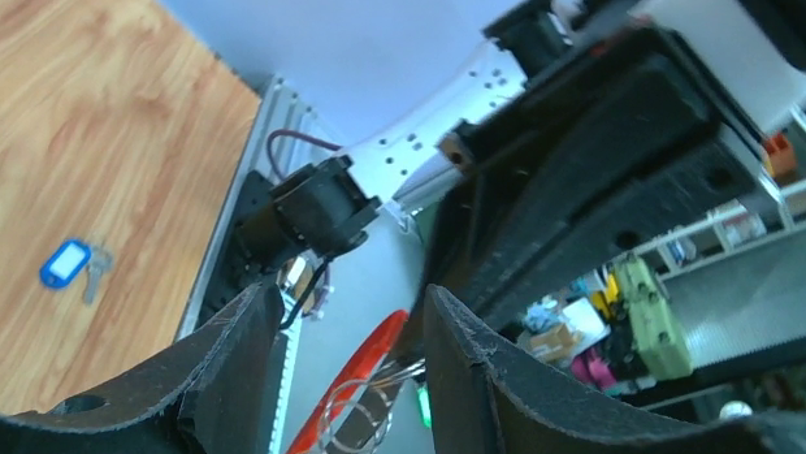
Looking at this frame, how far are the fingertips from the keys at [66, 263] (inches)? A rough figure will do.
about 14 inches
